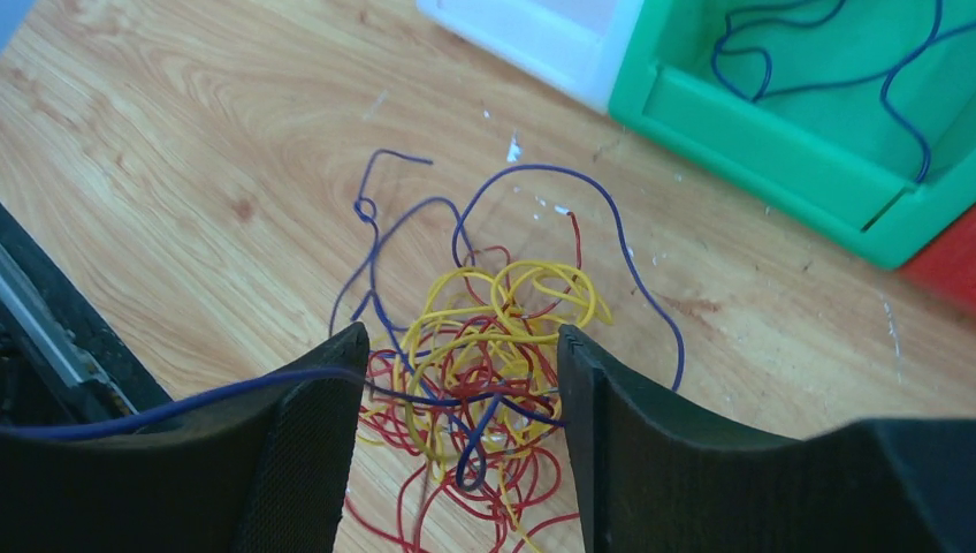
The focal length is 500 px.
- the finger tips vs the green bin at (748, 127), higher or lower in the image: lower
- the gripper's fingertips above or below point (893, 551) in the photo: above
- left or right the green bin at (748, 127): right
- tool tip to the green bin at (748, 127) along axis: 75 mm
